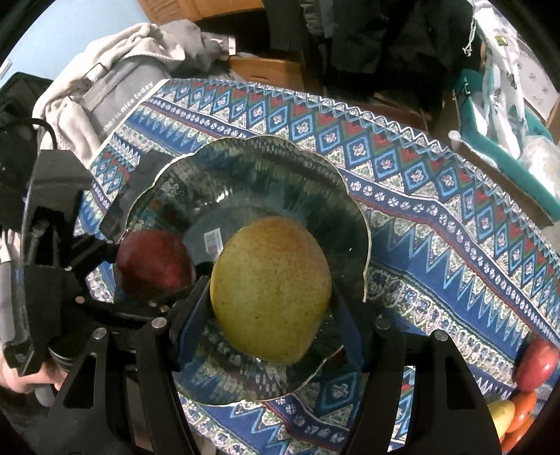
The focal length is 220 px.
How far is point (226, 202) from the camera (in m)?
0.230
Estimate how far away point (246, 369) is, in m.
0.163
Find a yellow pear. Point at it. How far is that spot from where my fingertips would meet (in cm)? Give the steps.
Where the fingertips would meet: pixel (272, 285), depth ~ 12.9 cm
Yellow pear: pixel (271, 286), depth ~ 8.6 cm
Ahead = object depth - fingertip depth = 8.6 - 12.9 = -4.3 cm
Right of the fingertips ~ -0.1 cm
Down from the fingertips ~ -1.2 cm
Distance = sqrt(ahead**2 + right**2 + down**2) = sqrt((-4.3)**2 + (-0.1)**2 + (-1.2)**2) = 4.5 cm
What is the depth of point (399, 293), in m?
0.138
